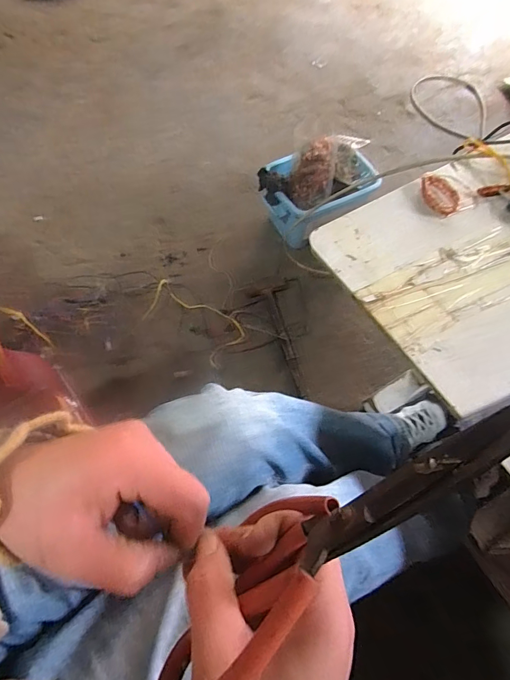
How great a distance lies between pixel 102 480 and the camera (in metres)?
0.19

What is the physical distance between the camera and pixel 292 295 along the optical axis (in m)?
1.01

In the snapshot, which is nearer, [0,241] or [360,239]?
[360,239]

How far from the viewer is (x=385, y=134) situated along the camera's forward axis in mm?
1333

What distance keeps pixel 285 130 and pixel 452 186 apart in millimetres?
883

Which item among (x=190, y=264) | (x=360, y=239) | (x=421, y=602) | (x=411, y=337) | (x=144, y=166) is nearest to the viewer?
(x=411, y=337)

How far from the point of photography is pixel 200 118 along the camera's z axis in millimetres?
1324

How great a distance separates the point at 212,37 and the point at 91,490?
5.981 feet

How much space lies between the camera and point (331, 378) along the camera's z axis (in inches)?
35.67

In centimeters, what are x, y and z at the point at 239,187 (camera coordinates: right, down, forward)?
(-4.6, -45.4, 118.7)

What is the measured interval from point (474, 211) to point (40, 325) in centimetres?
88.3

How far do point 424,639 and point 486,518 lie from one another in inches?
11.99

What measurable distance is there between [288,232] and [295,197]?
0.09m

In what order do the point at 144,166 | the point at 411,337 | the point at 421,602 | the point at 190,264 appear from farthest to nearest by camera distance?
the point at 144,166
the point at 190,264
the point at 421,602
the point at 411,337

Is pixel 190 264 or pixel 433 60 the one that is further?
pixel 433 60

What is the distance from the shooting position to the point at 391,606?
0.85 meters

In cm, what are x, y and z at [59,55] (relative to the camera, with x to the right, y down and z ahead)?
(-69.7, -101.4, 142.3)

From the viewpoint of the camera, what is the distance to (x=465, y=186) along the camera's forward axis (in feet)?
1.93

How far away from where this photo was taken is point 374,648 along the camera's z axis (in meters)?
0.82

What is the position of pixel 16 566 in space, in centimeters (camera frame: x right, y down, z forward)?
(-11.5, 10.9, 19.2)

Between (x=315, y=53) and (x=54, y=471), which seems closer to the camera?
(x=54, y=471)

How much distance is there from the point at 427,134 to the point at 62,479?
4.912 feet

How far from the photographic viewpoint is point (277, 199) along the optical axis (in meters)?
0.99
